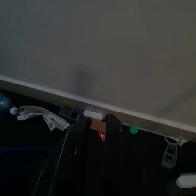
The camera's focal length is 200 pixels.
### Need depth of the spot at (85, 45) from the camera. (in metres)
0.489 metres

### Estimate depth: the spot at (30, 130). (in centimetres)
73.0 centimetres

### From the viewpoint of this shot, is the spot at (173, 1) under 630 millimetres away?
yes

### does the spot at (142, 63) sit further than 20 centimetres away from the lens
yes

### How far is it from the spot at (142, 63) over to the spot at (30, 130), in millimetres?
472 millimetres

